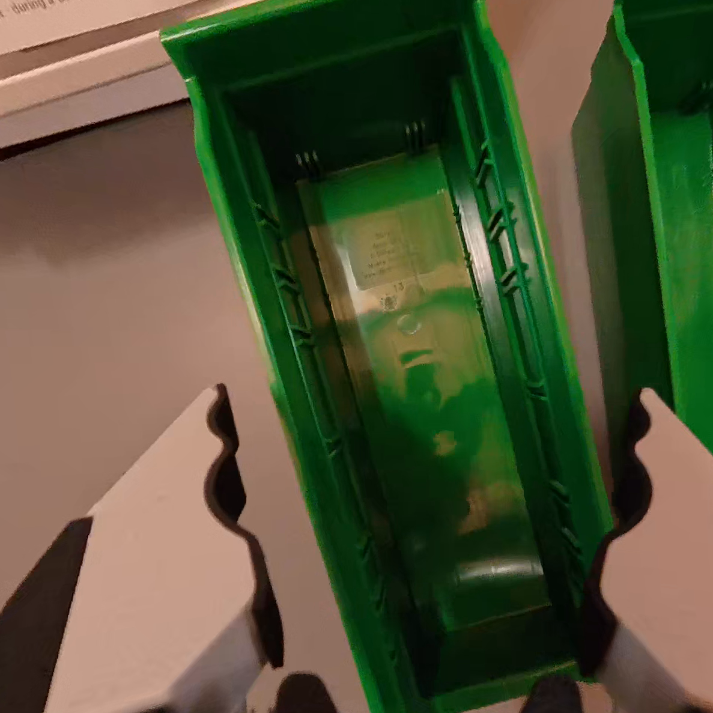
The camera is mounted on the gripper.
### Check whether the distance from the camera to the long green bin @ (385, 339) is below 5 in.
no

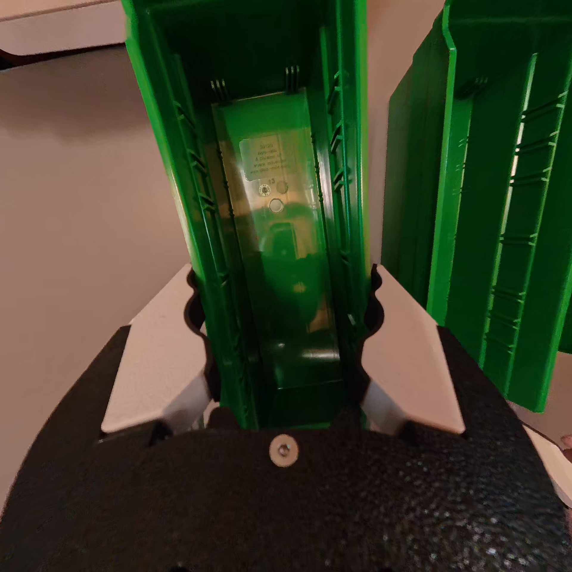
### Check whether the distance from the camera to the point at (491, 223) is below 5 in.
no

